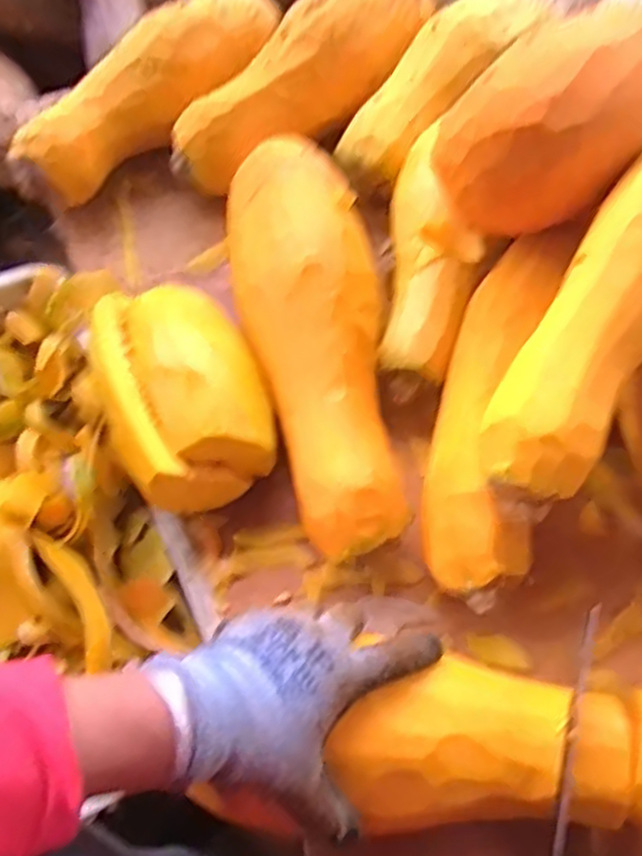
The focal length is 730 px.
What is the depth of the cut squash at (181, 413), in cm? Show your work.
Edge pixels: (159, 285), (216, 509)
Physical size: about 20.3 cm
Size in pixels = sqrt((216 - 159)^2 + (509 - 285)^2) = 231 px
Distance from the camera = focal length * physical size / size in pixels = 730 * 20.3 / 231 = 64.2 cm
